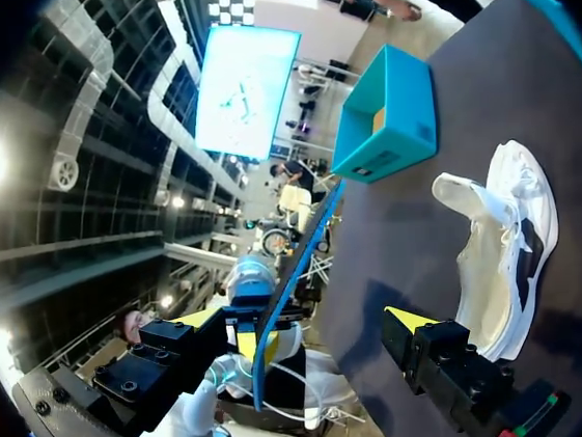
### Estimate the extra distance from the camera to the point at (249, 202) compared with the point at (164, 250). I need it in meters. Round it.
1.3 m

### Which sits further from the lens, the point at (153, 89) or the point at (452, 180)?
The point at (153, 89)

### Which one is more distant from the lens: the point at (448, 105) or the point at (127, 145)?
The point at (127, 145)

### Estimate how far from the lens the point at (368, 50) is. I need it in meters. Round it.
3.2 m

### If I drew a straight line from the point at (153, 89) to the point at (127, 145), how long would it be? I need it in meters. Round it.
1.4 m

